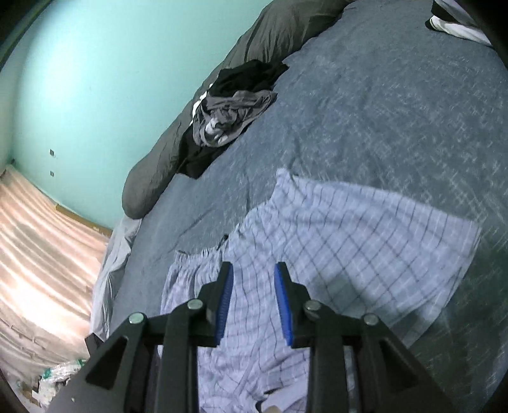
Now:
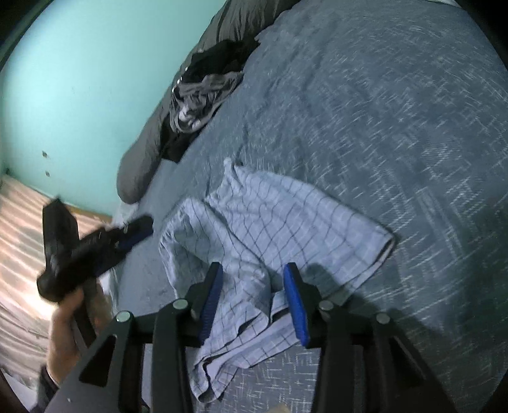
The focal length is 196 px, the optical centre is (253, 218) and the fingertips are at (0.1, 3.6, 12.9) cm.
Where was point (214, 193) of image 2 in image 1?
[268, 204]
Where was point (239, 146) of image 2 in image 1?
[291, 159]
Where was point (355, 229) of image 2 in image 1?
[452, 227]
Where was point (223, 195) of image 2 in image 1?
[280, 206]
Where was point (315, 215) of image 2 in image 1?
[410, 220]
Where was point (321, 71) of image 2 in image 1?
[374, 94]
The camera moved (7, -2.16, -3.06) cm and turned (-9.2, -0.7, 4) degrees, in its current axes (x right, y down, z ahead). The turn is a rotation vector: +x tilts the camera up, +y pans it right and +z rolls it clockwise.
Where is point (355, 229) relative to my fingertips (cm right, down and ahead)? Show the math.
Match in image 1: (452, 227)
Lens distortion: too large to triangulate
Estimated depth ≈ 11.0 cm
Right of the camera ≈ 6.3 cm
Down from the camera ≈ 0.7 cm
From the fingertips = (right, down, depth) - fingertips = (6.3, 0.7, 11.0) - (0.1, 3.6, 12.9) = (6.2, -2.9, -1.9) cm
Is that point where the fingertips would close? no
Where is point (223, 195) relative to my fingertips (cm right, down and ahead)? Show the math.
Match in image 1: (280, 206)
Lens distortion: small
Corrected for the turn = (280, 206) rotated by (9.2, 0.7, -4) degrees = (281, 172)
Shift in x = 281 - 223 = 58 px
Pixels from centre = 281 - 253 = 28 px
Depth = (focal length * move right - pixels from centre * move ahead) / shift = (196 * 7 - 28 * (-3.06)) / 58 = (1372 - (-85.68)) / 58 = 1457.68 / 58 = 25.1 cm
Right of the camera = (x - centre x) * depth / focal length = (223 - 253) * 25.1 / 196 = -3.8 cm
Down from the camera = (y - centre y) * depth / focal length = (195 - 218) * 25.1 / 196 = -2.9 cm
From the fingertips = (right, down, depth) - fingertips = (-3.8, -2.9, 25.1) - (0.1, 3.6, 12.9) = (-3.9, -6.5, 12.2) cm
Is that point where the fingertips would close? no
